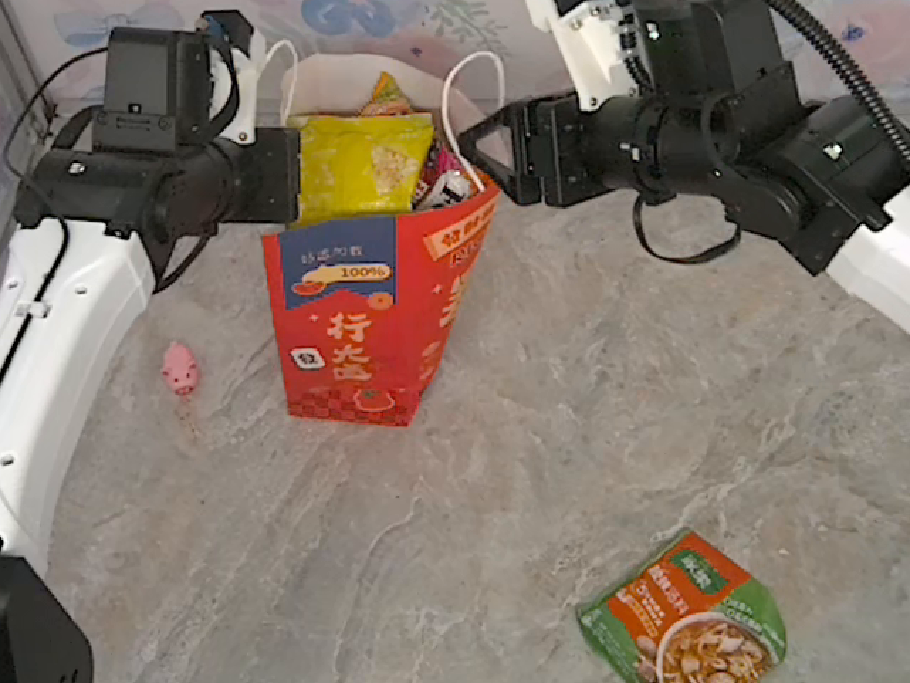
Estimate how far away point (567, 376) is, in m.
1.01
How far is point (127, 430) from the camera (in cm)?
97.3
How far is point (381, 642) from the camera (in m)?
0.86
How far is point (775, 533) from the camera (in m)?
0.92
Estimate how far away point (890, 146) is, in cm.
52.7
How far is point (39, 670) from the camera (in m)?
0.44
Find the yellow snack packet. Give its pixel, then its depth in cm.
(351, 166), 86.5 cm
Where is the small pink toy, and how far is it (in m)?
(181, 368), 0.987 m
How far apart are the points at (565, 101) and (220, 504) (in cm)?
51.9
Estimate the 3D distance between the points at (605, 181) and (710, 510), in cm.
41.3
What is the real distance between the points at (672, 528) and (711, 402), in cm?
13.5
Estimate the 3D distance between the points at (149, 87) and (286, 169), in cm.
13.7
